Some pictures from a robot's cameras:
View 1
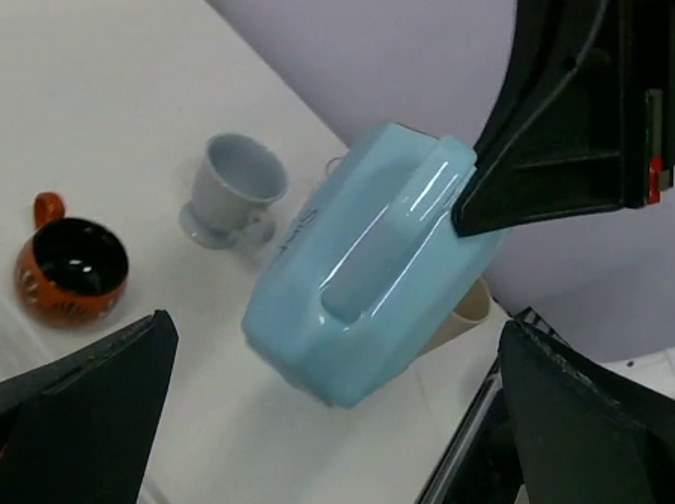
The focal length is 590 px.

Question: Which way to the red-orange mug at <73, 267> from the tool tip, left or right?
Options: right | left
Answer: left

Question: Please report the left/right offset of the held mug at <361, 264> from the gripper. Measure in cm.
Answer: Right 0.6 centimetres.

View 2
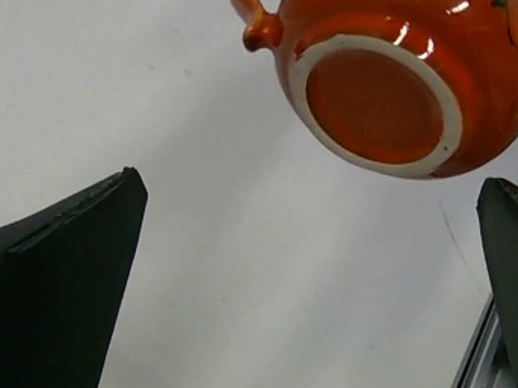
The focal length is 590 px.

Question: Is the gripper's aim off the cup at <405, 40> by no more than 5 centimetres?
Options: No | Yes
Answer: Yes

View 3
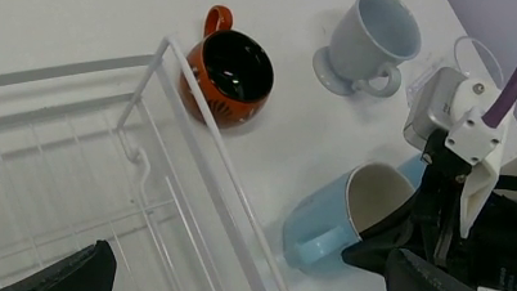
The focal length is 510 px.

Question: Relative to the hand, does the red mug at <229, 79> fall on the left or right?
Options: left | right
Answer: left

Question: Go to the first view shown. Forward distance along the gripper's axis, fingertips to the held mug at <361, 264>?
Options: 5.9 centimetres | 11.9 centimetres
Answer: 5.9 centimetres

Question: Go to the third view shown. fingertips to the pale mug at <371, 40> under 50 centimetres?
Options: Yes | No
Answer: Yes

